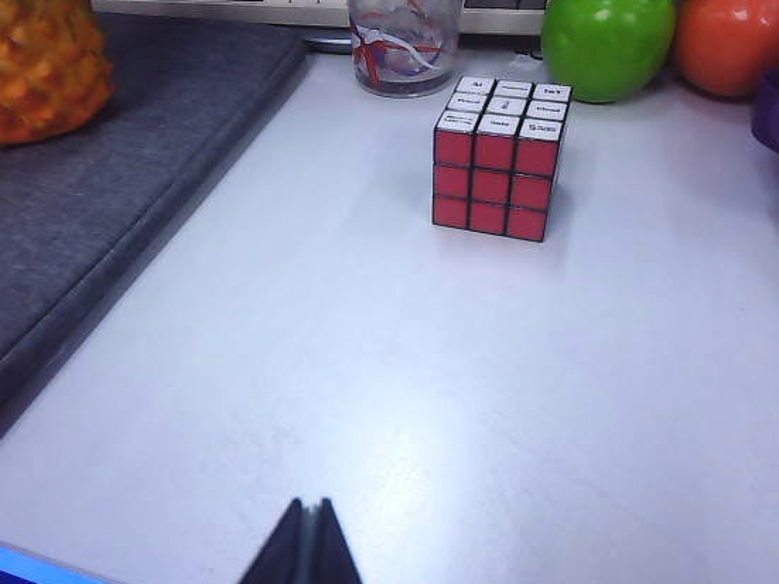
**Question:** Find: distance between gripper tips and the apple near (608, 21).
**Answer:** 14.6 inches

